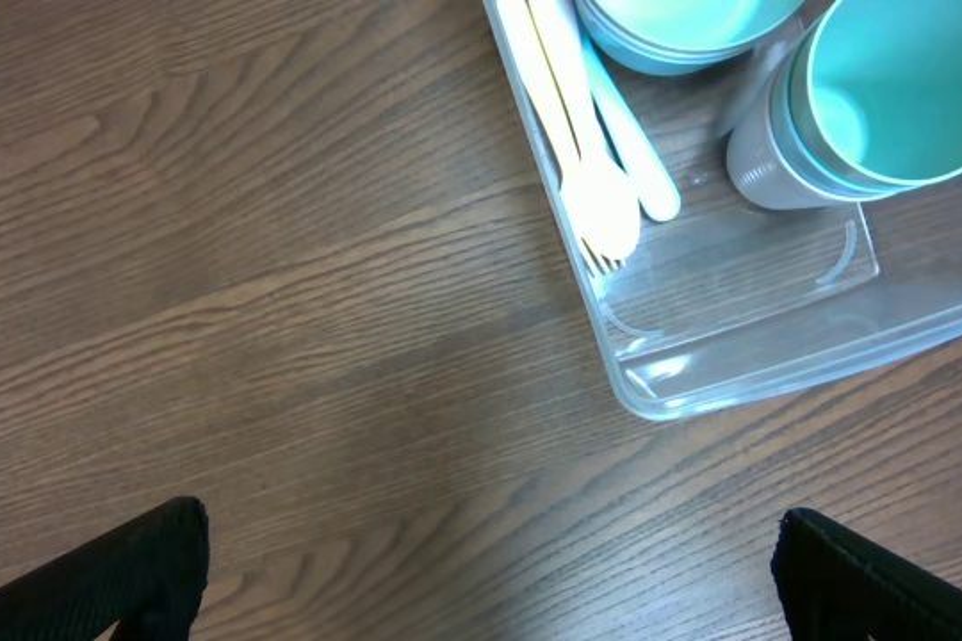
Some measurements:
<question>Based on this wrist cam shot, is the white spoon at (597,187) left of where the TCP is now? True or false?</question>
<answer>false</answer>
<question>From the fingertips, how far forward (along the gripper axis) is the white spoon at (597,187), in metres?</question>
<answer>0.24 m</answer>
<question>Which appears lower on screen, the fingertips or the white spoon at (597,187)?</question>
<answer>the fingertips</answer>
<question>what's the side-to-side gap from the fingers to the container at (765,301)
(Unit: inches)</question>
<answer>6 in to the right</answer>
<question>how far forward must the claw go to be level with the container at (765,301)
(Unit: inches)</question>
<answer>9 in</answer>
